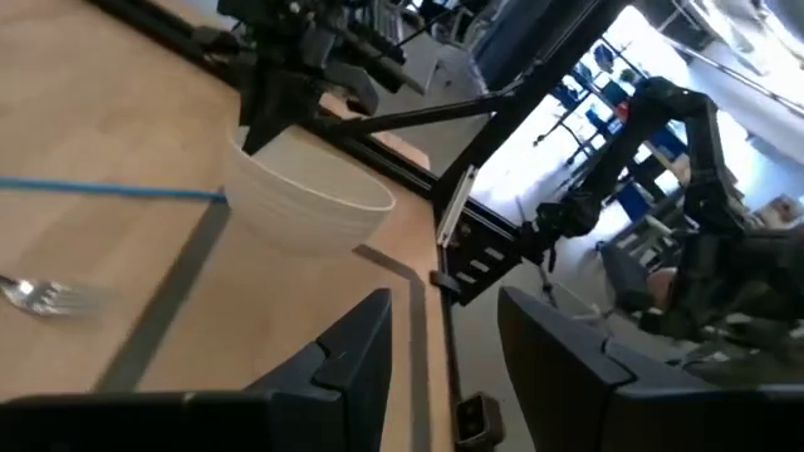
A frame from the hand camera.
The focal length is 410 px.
In the left-right direction, how far is the bowl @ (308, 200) from the fingers?
Answer:
7.8 cm left
Distance from the jaw tips to the bowl along the approach axis?
Answer:
About 17.4 cm
